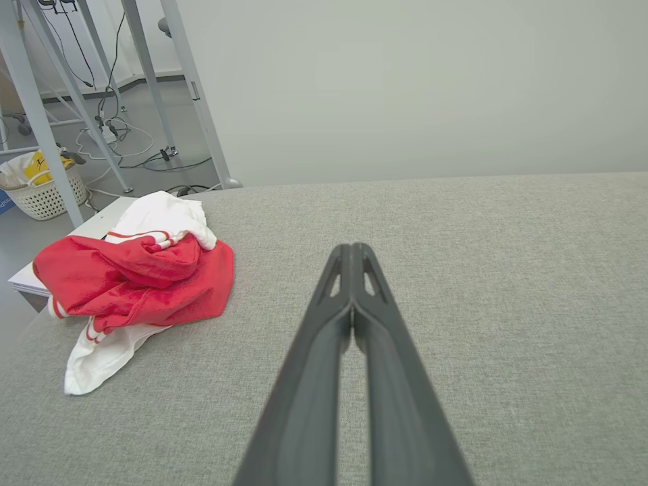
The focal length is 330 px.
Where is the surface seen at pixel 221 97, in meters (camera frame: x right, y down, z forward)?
(-0.200, -0.286, 0.640)

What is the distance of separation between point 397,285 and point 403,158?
0.443 meters

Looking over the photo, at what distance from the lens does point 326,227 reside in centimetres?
36.9

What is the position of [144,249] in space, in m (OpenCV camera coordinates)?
(-0.140, 0.005, 0.261)

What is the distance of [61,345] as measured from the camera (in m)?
0.296

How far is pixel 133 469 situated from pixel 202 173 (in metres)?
1.313

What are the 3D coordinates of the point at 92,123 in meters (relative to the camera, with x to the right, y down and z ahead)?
(-0.823, -0.425, 1.168)

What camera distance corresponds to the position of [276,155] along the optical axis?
27.84 inches

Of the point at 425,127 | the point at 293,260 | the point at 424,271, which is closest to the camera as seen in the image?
the point at 424,271

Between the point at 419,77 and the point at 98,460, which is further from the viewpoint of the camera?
the point at 419,77

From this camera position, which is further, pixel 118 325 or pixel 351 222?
pixel 351 222

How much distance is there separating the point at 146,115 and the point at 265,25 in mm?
1936

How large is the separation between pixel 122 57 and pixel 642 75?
10.295 feet

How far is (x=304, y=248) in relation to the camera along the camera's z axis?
344 millimetres

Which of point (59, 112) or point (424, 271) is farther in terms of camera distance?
point (59, 112)

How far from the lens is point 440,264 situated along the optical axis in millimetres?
302

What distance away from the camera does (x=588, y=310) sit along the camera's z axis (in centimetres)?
24.5

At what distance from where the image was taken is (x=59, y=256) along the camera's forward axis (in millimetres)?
265

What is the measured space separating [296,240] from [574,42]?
554 mm

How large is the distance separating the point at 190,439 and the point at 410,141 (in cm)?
59.3

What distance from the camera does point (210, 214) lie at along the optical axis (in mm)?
434

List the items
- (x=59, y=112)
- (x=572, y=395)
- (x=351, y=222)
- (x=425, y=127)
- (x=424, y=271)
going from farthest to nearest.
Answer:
(x=59, y=112) → (x=425, y=127) → (x=351, y=222) → (x=424, y=271) → (x=572, y=395)

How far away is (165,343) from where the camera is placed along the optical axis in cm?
27.8
